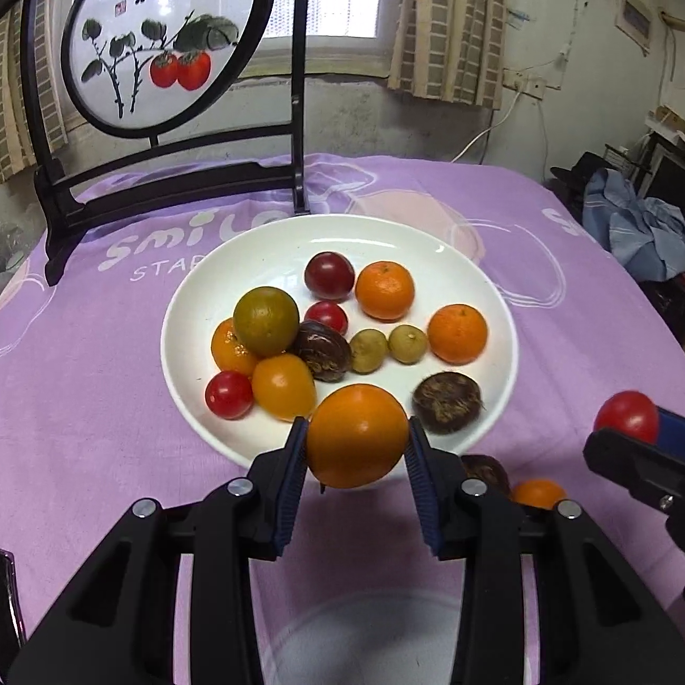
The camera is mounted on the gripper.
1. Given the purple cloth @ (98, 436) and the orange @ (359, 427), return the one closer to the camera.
The orange is in front.
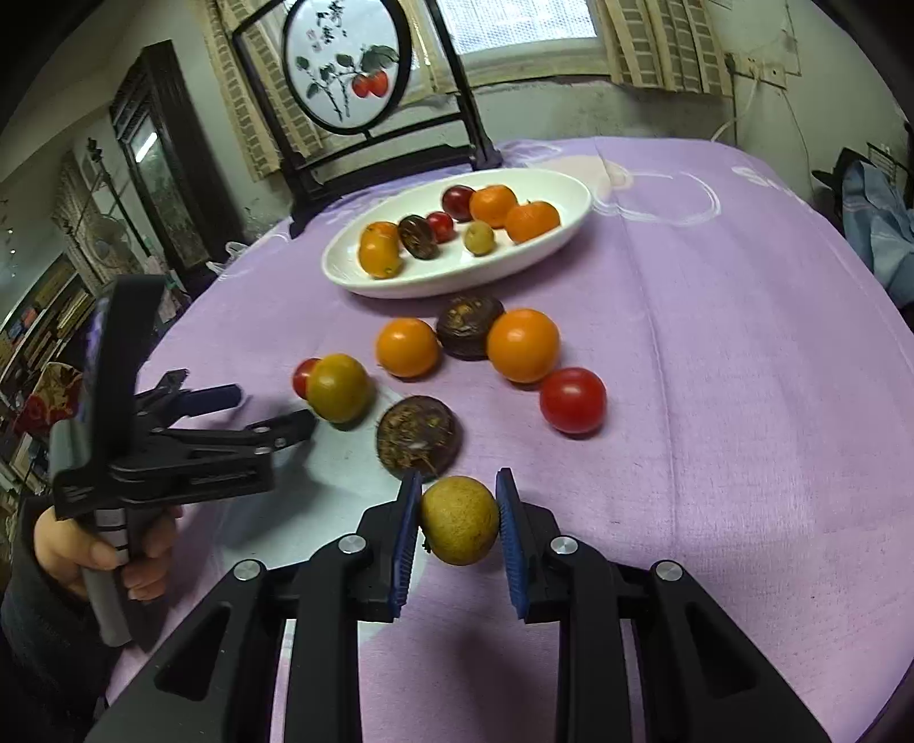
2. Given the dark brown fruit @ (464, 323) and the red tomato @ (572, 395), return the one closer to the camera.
The red tomato is in front.
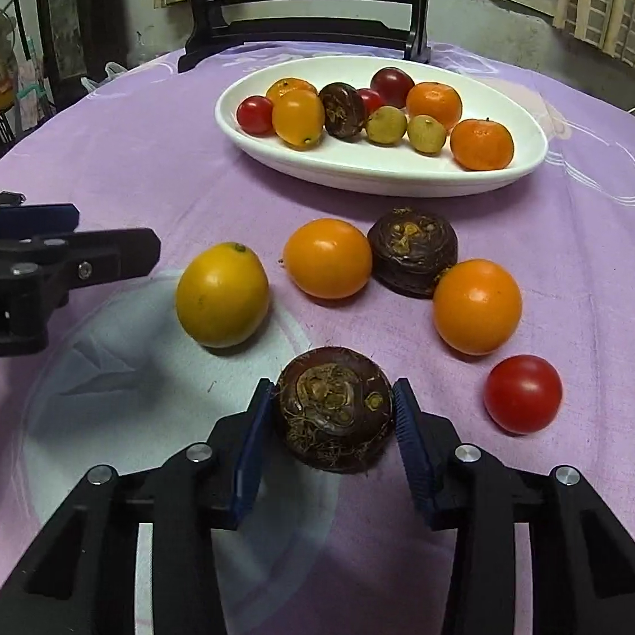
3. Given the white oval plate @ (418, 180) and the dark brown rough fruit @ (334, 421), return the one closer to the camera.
The dark brown rough fruit is in front.
